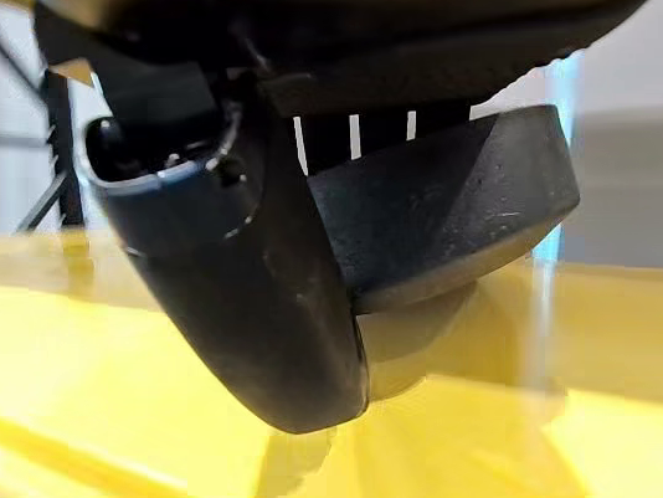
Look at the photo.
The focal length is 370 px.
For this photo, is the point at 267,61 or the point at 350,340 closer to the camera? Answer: the point at 267,61
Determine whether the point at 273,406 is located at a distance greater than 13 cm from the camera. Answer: no
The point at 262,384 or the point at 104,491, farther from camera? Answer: the point at 104,491
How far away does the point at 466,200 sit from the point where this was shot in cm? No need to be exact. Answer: 9 cm
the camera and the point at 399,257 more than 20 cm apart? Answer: no
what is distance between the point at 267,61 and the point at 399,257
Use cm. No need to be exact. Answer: 5 cm
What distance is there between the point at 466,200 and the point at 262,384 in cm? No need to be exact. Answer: 6 cm
